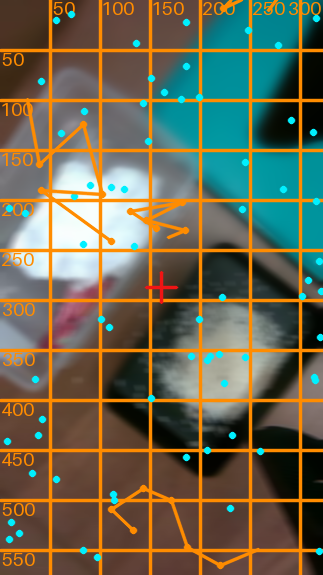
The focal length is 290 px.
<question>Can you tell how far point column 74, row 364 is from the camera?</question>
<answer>roughly 428 mm</answer>
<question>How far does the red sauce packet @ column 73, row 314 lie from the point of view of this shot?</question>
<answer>roughly 403 mm</answer>
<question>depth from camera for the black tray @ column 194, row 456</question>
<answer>roughly 412 mm</answer>
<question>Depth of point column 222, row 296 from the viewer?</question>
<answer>roughly 405 mm</answer>
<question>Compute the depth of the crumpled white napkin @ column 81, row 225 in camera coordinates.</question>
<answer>roughly 383 mm</answer>
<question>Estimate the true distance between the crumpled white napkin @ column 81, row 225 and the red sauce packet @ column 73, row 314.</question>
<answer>roughly 122 mm</answer>
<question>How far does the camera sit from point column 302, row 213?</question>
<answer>roughly 391 mm</answer>
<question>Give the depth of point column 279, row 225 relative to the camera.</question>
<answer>roughly 394 mm</answer>
